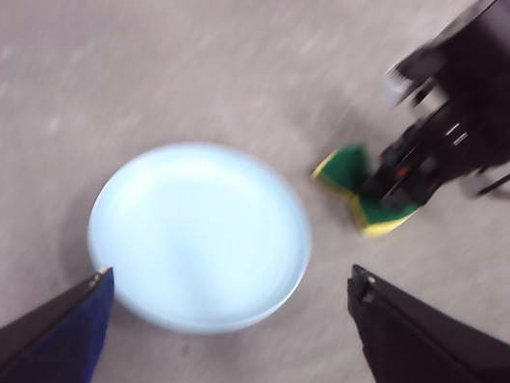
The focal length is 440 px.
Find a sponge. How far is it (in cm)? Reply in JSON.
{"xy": [343, 172], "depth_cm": 46.4}
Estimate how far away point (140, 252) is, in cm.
39.2
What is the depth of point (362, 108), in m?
0.577
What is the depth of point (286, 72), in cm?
59.7
